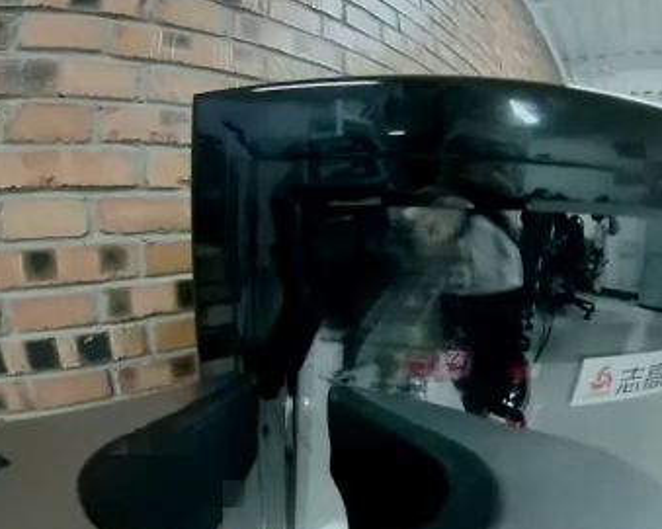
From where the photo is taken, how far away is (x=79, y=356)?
31.7 centimetres

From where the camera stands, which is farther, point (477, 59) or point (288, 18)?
point (477, 59)

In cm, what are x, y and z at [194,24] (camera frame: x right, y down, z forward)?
(-19.6, -35.5, 32.2)

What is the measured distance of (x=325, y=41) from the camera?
477 mm

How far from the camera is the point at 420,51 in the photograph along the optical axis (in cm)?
67.7

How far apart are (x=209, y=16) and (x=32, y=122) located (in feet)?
0.984

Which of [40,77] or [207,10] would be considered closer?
[40,77]

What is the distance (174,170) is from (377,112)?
365 mm

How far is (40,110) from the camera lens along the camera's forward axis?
22.5 cm

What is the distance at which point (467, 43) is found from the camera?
2.814 ft

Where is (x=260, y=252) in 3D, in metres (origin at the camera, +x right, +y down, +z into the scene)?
(-0.025, -0.004, 0.102)

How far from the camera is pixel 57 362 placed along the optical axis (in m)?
0.297

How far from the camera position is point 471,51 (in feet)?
2.892

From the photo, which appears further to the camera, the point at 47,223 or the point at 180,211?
the point at 180,211

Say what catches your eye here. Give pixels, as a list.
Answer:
- glass [518, 276]

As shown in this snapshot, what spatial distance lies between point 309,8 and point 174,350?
657mm

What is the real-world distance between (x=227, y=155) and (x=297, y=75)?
467 millimetres

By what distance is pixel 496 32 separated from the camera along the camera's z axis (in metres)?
1.058
